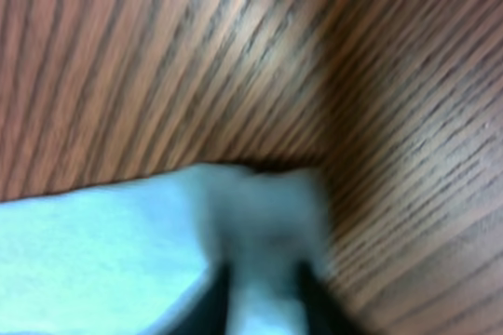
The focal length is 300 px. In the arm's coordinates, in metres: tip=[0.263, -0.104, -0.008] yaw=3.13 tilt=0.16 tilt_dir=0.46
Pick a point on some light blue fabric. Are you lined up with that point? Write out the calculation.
Light blue fabric: at (93, 257)
Where the gripper would land: (264, 277)
Gap right in the image ≈ -0.061 m
Gap up in the image ≈ -0.002 m
Image right, in the arm's axes = (cos(yaw), sin(yaw)) = (cos(3.13), sin(3.13)) = (-1.000, 0.012)
Image up, in the arm's axes = (-sin(yaw), cos(yaw)) = (-0.012, -1.000)
Move = gap right × image right + gap up × image up = -0.061 × (-1.000, 0.012) + (-0.002) × (-0.012, -1.000) = (0.061, 0.001) m
Goal = tip + move = (0.263, -0.104) + (0.061, 0.001) = (0.324, -0.103) m
Distance to move = √(0.061² + 0.001²) = 0.061 m
Lined up (within 0.02 m)? 0.061 ≥ 0.02, so no
